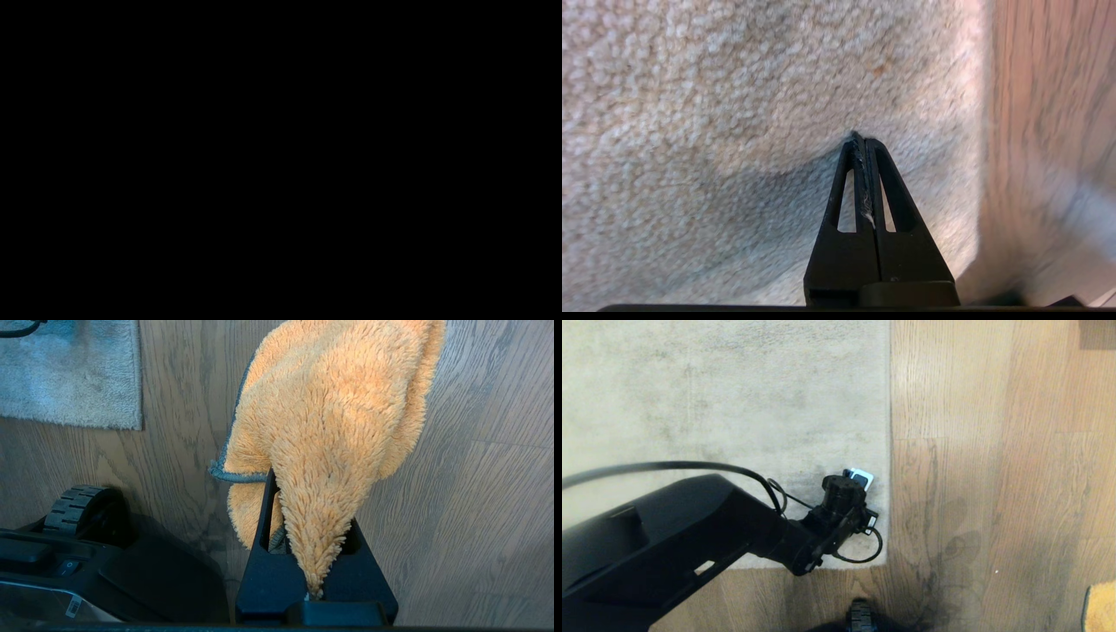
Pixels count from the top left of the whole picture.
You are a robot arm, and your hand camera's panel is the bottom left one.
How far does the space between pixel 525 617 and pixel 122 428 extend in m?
0.906

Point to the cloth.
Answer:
(328, 420)

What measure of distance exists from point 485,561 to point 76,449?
81.0 cm

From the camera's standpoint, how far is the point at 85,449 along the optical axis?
0.490 meters

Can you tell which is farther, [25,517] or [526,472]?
[25,517]

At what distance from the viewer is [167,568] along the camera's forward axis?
465 millimetres

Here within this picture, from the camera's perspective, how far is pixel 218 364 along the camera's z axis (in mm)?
419

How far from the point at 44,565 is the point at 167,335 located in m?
0.354

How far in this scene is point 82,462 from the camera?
502 mm

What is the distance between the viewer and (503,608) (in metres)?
0.592

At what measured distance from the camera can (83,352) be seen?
15.96 inches

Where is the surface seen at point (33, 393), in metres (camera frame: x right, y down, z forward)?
(-0.384, -0.126, 0.435)

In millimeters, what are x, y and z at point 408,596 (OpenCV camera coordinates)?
(285, 263, 593)

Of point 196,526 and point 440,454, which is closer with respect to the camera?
point 440,454

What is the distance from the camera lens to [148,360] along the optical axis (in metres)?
0.423

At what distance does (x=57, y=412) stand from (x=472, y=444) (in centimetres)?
67.1

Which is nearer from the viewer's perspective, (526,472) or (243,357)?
(243,357)

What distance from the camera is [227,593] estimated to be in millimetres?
587
